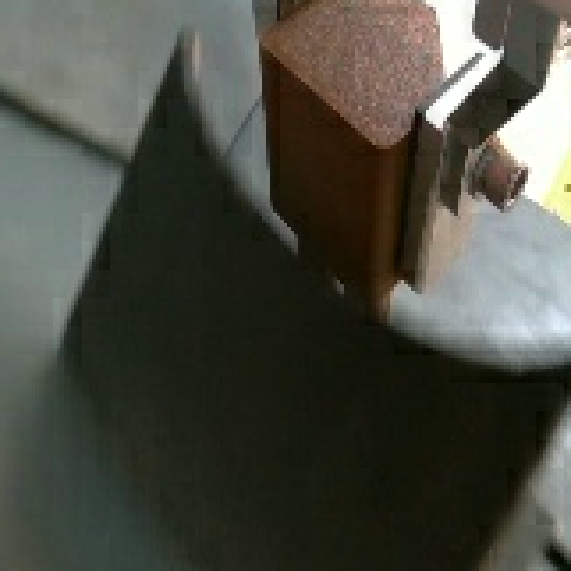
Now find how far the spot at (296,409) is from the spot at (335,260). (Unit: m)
0.030 m

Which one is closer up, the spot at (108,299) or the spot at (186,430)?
The spot at (186,430)

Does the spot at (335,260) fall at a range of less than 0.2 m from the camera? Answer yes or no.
Yes

